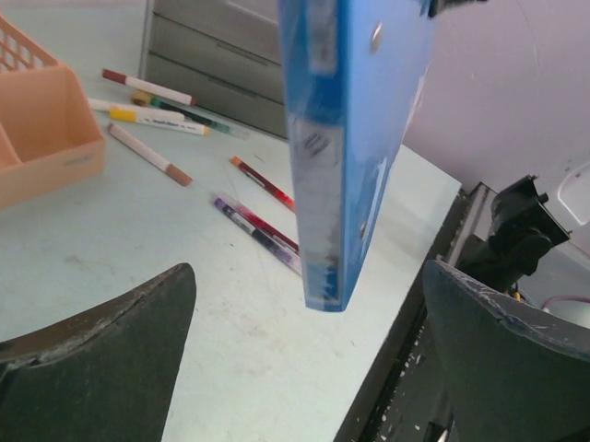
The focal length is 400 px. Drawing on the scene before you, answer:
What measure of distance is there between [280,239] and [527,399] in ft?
1.25

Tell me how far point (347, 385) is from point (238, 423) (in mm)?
107

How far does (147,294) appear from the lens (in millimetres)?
109

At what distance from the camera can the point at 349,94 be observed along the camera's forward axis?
0.10 meters

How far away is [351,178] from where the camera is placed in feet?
0.40

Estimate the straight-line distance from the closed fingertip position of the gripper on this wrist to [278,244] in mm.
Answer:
302

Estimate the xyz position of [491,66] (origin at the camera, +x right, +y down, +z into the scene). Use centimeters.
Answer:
(34.8, -27.3, 68.1)

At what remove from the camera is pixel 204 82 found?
1.836 ft

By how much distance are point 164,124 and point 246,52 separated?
0.476 ft

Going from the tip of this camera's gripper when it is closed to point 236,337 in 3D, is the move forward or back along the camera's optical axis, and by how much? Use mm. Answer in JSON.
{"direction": "forward", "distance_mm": 203}

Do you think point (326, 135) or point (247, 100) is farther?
point (247, 100)

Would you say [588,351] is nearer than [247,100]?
Yes

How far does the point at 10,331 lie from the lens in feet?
0.96

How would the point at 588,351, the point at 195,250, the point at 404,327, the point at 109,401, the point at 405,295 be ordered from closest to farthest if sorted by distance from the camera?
the point at 588,351 → the point at 109,401 → the point at 195,250 → the point at 404,327 → the point at 405,295

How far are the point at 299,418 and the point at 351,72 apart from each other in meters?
0.30

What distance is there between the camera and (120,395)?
9.3 cm

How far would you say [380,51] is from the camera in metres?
0.11

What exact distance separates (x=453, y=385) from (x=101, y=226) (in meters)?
0.36

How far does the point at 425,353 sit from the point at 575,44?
1.837ft

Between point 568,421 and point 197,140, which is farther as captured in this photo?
point 197,140

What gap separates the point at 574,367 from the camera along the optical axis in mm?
61

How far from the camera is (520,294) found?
0.55 meters

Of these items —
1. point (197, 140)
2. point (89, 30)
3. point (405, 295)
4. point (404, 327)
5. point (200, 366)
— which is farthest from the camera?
point (89, 30)

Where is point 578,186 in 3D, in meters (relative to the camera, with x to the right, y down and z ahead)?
(0.296, -0.036, 0.398)

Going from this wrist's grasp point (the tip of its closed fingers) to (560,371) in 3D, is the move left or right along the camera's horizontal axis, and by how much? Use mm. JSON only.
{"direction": "right", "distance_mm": 40}

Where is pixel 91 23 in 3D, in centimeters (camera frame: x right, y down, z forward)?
(-33.1, -32.3, 65.7)

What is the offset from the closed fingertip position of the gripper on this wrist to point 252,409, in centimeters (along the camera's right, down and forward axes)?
(-3.8, 13.0, 16.3)
